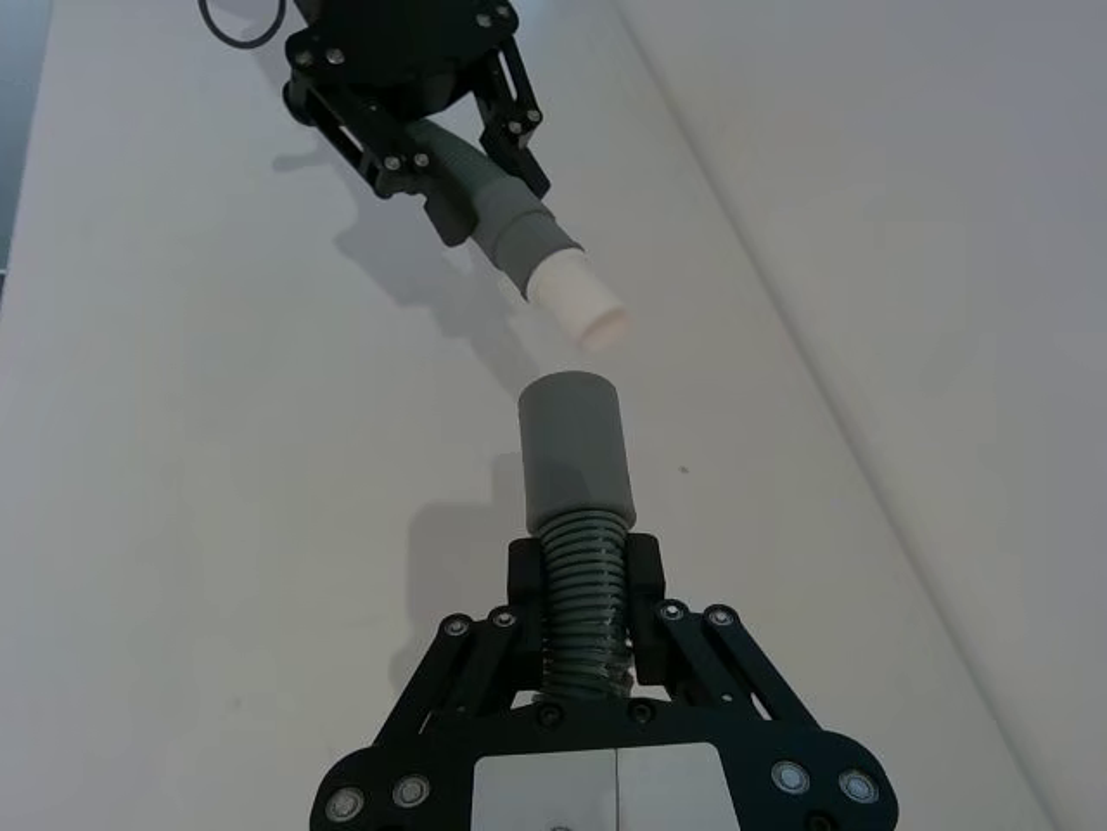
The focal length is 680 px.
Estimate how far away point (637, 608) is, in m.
0.154
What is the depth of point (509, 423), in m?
0.344
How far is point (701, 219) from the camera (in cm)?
49.6
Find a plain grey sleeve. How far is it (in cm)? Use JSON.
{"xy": [575, 445], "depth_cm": 17.2}
